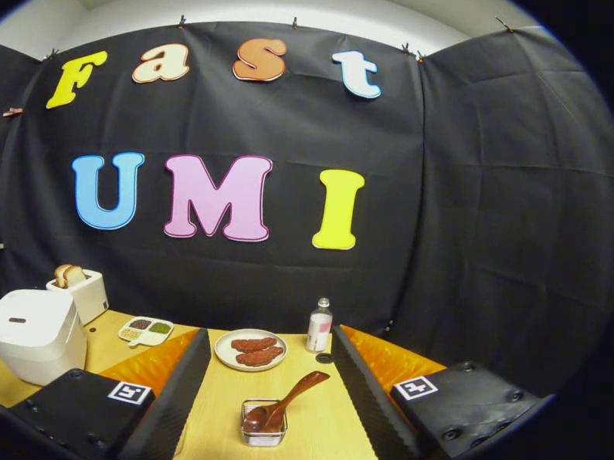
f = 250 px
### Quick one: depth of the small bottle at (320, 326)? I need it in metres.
Approximately 0.628 m.

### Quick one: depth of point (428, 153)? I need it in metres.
Approximately 0.973 m.

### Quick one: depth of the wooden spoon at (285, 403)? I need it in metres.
Approximately 0.316 m.

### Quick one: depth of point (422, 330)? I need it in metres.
Approximately 0.840 m.

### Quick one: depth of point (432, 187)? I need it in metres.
Approximately 0.943 m.

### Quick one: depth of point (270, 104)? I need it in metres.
Approximately 0.765 m.

